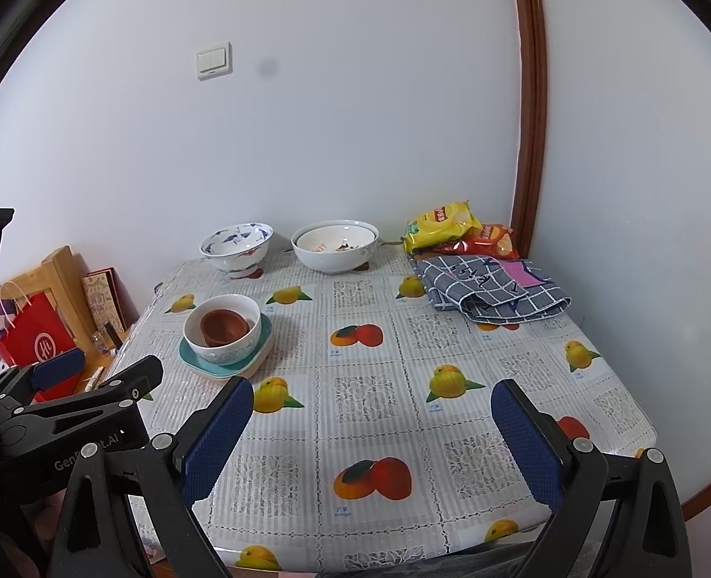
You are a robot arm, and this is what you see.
the spot at pixel (x=343, y=82) z distance from camera (centimeters) = 57.6
the spot at pixel (x=465, y=99) z distance from camera (centimeters) = 60.5
the spot at pixel (x=236, y=196) z distance from camera (centimeters) = 69.3
the spot at pixel (x=564, y=462) z distance from camera (centimeters) = 5.6
the spot at pixel (x=263, y=502) z distance from camera (centimeters) = 24.6
the spot at pixel (x=234, y=79) z distance from camera (centimeters) = 53.8
